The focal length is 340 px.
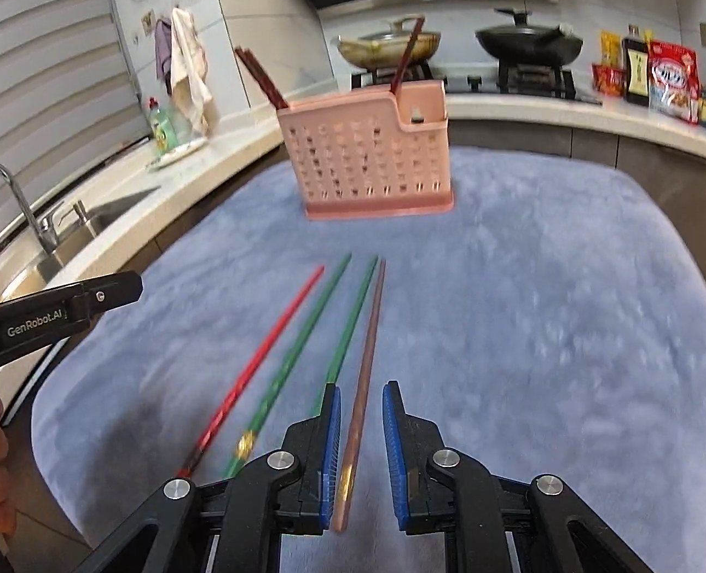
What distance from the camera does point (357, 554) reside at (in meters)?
0.137

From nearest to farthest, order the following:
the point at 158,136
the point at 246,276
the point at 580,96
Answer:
1. the point at 246,276
2. the point at 580,96
3. the point at 158,136

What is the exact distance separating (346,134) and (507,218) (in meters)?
0.198

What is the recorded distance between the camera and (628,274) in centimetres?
24.4

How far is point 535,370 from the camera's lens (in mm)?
200

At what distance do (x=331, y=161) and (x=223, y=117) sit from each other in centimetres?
72.3

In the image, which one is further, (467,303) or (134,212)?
(134,212)

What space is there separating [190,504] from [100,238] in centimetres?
57.1

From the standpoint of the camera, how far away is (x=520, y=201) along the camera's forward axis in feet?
1.218

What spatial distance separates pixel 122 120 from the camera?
2.838 feet

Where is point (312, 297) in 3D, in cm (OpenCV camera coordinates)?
(-3.6, 0.9, 30.4)

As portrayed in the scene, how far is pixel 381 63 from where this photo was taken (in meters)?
0.826

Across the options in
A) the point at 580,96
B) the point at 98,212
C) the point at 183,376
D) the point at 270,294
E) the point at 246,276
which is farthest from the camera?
the point at 98,212

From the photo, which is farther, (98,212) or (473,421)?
(98,212)

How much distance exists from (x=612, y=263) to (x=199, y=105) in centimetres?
102.1

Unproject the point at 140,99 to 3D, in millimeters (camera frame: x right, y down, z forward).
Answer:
(-760, -688, 903)

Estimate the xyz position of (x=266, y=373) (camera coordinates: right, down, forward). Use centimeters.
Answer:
(-6.6, 6.5, 24.7)

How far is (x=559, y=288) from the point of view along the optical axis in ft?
0.823

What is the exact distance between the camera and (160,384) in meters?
0.256

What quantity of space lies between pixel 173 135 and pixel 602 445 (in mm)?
1260

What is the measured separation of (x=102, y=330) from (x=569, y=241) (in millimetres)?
551

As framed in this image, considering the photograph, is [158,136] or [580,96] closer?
[580,96]

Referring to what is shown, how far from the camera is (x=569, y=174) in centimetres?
41.7
